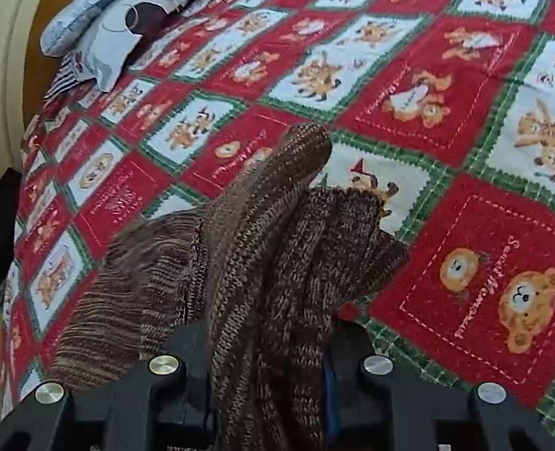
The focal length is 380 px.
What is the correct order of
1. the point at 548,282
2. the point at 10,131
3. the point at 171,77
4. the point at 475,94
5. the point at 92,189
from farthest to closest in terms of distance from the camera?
the point at 10,131 > the point at 171,77 > the point at 92,189 > the point at 475,94 > the point at 548,282

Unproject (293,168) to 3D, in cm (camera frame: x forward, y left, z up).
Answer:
(10.1, -0.4, 1.5)

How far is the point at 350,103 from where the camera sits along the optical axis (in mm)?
264

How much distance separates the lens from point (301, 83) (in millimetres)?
306

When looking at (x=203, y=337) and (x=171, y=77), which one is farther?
(x=171, y=77)

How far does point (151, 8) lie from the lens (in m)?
0.579

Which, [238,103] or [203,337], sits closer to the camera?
[203,337]

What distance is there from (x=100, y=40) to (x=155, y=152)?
0.376 meters

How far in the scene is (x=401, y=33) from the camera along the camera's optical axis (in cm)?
29.1

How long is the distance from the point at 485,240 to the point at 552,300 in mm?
47

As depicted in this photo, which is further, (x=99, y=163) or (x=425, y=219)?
(x=99, y=163)

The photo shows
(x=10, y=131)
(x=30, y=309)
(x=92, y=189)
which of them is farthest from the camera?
(x=10, y=131)

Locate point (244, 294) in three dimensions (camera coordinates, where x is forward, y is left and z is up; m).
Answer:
(0.084, 0.007, -0.016)

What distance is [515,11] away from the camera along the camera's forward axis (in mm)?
241

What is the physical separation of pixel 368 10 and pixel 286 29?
0.098 meters

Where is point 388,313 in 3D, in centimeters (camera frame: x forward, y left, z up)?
(17.1, -5.2, -4.2)

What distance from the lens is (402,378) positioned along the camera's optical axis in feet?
0.240

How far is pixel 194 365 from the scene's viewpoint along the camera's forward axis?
0.080 metres

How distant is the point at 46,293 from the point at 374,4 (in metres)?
0.436

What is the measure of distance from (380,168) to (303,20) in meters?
0.262

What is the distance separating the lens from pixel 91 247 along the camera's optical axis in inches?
11.92

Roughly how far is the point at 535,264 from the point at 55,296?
13.80 inches

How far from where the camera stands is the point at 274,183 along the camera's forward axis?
0.098m
